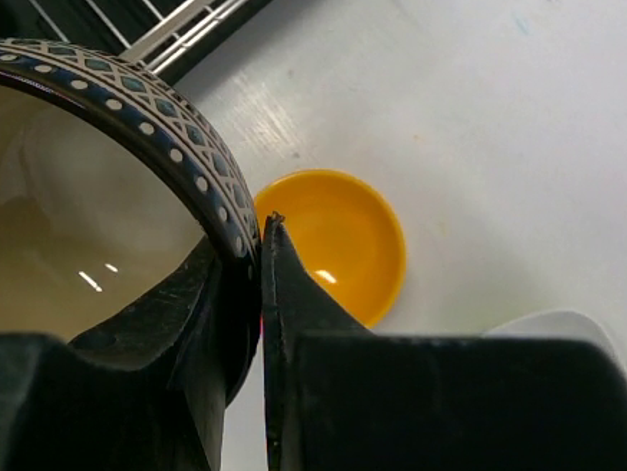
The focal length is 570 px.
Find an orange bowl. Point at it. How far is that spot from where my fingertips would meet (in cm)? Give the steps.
Where the fingertips would meet: at (248, 235), depth ≈ 14.9 cm
Orange bowl: at (340, 224), depth ≈ 39.7 cm
Forward = object depth - fingertip depth = 39.7 - 14.9 = 24.8 cm
Right of the fingertips ≈ 5.6 cm
Down from the fingertips ≈ 2.3 cm
Total distance = √(forward² + right² + down²) = √(24.8² + 5.6² + 2.3²) = 25.5 cm
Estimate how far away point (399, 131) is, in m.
0.43
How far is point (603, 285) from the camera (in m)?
0.41
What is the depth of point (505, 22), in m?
0.44
